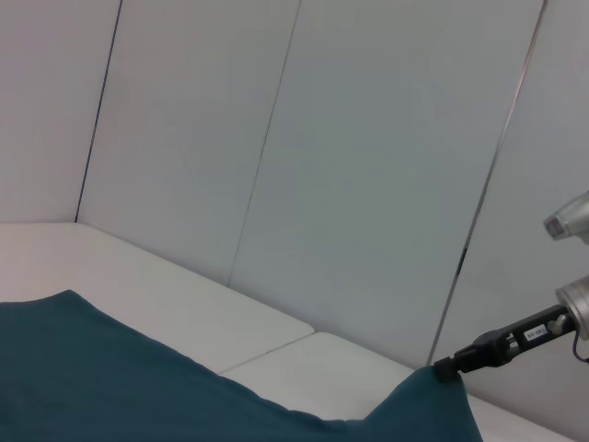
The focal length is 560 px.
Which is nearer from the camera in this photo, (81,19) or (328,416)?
(328,416)

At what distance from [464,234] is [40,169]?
2.493 feet

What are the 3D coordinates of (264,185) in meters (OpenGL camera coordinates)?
(-0.041, 0.068, -0.979)

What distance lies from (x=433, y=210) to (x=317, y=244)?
200mm

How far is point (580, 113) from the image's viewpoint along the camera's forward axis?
75.9cm

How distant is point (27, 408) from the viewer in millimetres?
487

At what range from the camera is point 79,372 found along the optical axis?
57.4cm

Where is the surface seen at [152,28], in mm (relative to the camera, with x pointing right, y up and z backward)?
(-256, 371, -1067)

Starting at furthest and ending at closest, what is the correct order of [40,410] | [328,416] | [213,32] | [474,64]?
1. [213,32]
2. [474,64]
3. [328,416]
4. [40,410]

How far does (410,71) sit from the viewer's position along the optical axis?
2.824ft

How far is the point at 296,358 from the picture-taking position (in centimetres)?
78.0

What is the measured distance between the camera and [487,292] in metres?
0.82

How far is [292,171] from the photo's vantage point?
3.133ft

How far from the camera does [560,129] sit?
77.0cm

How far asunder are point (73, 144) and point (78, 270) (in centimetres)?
32.2

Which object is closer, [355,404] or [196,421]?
[196,421]

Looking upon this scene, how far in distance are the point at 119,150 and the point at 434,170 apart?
0.62 m

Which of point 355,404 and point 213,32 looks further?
point 213,32

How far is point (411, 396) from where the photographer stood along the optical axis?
59.9cm

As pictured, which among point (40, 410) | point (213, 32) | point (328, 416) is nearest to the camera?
point (40, 410)

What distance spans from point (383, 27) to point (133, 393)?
646 mm

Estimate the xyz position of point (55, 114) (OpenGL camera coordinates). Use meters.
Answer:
(-0.428, 0.202, -1.042)

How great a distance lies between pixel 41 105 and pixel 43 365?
1.978ft
